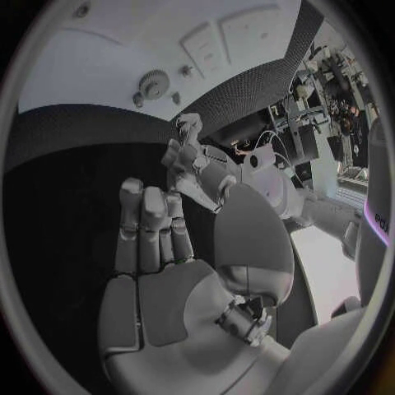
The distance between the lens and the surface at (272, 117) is 868 mm.
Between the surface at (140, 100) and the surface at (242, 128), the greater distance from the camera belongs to the surface at (242, 128).
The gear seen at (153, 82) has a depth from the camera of 153 mm.
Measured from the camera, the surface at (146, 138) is 385 mm away.
